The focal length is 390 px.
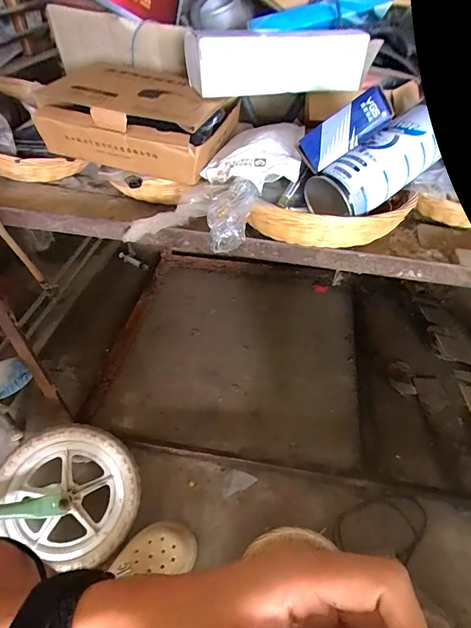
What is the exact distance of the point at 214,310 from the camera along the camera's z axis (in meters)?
1.221

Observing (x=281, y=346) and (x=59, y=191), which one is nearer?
(x=59, y=191)

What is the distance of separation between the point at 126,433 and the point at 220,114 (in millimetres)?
727

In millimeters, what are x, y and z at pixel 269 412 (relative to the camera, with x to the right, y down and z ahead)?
(84, 247, 963)

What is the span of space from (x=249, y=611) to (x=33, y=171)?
21.07 inches

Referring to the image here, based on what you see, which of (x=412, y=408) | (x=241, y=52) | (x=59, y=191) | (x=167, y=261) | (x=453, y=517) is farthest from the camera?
(x=167, y=261)

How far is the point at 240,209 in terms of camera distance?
378mm

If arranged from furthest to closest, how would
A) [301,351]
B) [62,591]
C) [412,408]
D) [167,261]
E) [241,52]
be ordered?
[167,261] → [301,351] → [412,408] → [241,52] → [62,591]

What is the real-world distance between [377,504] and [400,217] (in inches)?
25.80

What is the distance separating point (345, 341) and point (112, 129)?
36.27 inches

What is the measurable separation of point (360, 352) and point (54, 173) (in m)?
0.908

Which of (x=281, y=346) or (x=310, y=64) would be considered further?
(x=281, y=346)

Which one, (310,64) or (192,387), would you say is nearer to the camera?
(310,64)

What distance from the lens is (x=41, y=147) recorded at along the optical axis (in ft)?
1.631

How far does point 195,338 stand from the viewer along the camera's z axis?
1.144m

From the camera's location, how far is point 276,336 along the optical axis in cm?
115.6

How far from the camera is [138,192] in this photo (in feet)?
1.571

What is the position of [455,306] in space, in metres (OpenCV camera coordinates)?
(0.547, -0.019, 0.957)

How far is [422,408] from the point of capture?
99.0cm

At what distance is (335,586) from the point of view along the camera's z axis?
0.152 m

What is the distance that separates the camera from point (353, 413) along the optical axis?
0.955 metres

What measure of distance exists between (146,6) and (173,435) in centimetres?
83.8

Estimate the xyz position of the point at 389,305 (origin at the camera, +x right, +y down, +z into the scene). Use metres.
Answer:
(0.508, -0.028, 1.267)
